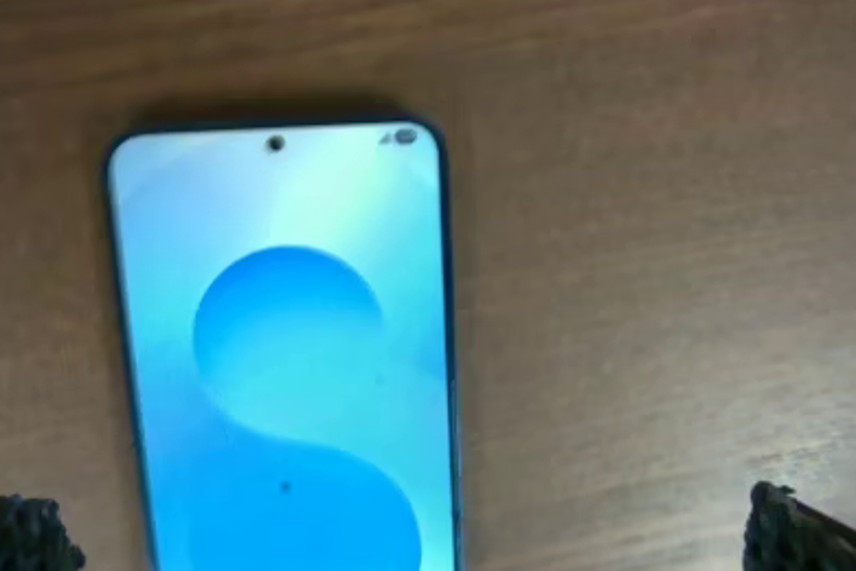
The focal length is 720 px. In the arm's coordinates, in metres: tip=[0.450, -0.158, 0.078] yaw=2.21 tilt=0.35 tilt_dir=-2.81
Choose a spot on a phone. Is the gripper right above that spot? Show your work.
Phone: pixel (282, 220)
Going straight down, the gripper lands at: (372, 387)
Gap right in the picture: about -0.021 m
Gap up in the picture: about 0.039 m
Picture right, in the arm's axes = (cos(yaw), sin(yaw)) = (cos(2.21), sin(2.21)) = (-0.597, 0.803)
Picture up, in the arm's axes = (-sin(yaw), cos(yaw)) = (-0.803, -0.597)
Move = gap right * picture right + gap up * picture up = -0.021 * (-0.597, 0.803) + 0.039 * (-0.803, -0.597) = (-0.019, -0.040) m
Target = tip + move = (0.450, -0.158) + (-0.019, -0.040) = (0.431, -0.198) m
Distance to move = sqrt((-0.019)^2 + (-0.040)^2) = 0.044 m
Lined up (within 0.02 m)? 0.044 >= 0.02, so no
